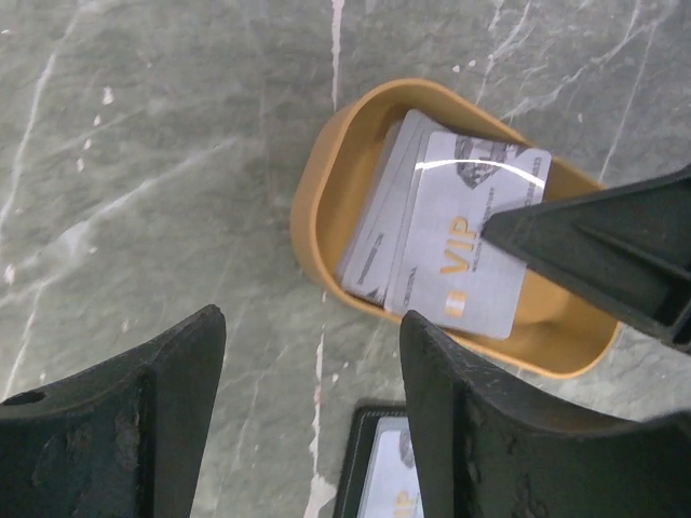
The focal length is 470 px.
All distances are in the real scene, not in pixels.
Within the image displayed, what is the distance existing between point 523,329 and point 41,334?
0.249m

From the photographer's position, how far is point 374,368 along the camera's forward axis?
0.252 metres

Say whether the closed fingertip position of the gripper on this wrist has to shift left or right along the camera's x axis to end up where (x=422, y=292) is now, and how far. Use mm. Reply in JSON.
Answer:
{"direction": "right", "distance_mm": 45}

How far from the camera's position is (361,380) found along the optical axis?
249 mm

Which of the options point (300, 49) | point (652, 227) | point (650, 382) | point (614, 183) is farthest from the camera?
point (650, 382)

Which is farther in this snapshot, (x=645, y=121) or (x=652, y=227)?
(x=645, y=121)

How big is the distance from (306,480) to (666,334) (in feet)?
0.589

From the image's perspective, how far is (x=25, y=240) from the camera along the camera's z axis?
0.601 feet

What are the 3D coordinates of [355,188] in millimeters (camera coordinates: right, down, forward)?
(5, -35, 234)

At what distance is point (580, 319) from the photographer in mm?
272

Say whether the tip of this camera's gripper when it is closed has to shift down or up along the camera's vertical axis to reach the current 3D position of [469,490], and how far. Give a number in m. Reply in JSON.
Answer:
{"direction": "down", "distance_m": 0.019}

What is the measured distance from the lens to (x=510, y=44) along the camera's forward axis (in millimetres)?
263

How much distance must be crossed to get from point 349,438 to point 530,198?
0.153 meters

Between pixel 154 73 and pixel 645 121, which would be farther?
pixel 645 121

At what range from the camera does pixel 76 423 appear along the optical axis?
0.201 feet

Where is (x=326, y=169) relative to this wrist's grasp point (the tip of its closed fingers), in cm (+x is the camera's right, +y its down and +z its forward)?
(0.4, -5.3, 3.2)

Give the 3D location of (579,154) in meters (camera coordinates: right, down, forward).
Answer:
(0.144, -0.064, 0.292)

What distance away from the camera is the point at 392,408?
0.254 m

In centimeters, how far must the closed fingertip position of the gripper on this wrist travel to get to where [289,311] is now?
8.3

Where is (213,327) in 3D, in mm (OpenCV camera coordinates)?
(-38, 20, 132)

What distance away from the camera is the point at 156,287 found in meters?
0.204

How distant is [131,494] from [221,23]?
192 mm

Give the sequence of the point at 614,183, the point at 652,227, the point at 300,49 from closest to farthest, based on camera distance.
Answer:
1. the point at 652,227
2. the point at 300,49
3. the point at 614,183

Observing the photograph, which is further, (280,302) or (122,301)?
(280,302)

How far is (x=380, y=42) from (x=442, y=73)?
38 mm

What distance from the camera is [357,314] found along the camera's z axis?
0.244 m

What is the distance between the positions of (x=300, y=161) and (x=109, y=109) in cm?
8.5
